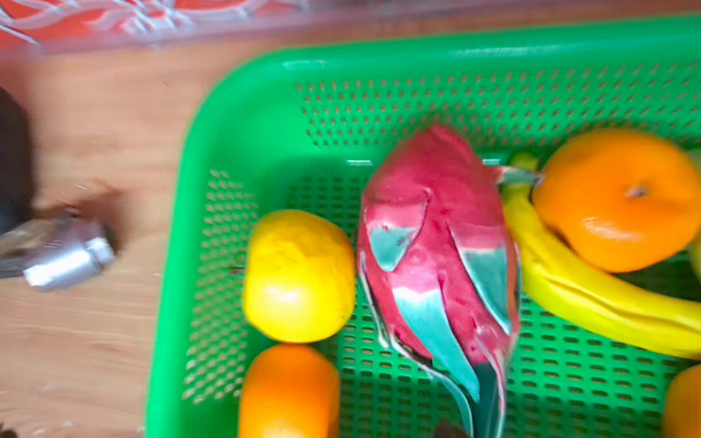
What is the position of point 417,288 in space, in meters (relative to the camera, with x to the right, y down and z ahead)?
(0.031, 0.033, 0.256)

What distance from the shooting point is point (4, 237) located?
34.6 cm

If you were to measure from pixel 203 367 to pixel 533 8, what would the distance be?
34.7 centimetres

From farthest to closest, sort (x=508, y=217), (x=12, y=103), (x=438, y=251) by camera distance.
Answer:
(x=12, y=103), (x=508, y=217), (x=438, y=251)

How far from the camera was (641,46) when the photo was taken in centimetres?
26.5

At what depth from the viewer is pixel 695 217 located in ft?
0.94

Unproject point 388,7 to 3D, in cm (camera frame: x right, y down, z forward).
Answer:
(2.8, -16.9, 40.4)

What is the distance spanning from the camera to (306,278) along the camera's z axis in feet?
0.86

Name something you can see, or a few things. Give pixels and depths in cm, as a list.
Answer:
- dragon fruit (431, 249): 25.4 cm
- green basket (177, 290): 25.0 cm
- yellow banana (636, 312): 29.0 cm

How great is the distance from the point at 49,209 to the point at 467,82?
367mm

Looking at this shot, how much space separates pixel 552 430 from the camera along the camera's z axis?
0.31 metres

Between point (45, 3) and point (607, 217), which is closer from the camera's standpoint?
point (607, 217)

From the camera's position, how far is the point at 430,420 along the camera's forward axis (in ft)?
1.03

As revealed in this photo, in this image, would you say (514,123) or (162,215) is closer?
(514,123)

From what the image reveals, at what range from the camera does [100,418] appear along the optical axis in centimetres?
33.2

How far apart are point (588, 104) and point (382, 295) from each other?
156mm

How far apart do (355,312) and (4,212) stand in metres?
0.30

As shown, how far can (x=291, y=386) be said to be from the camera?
0.865 feet
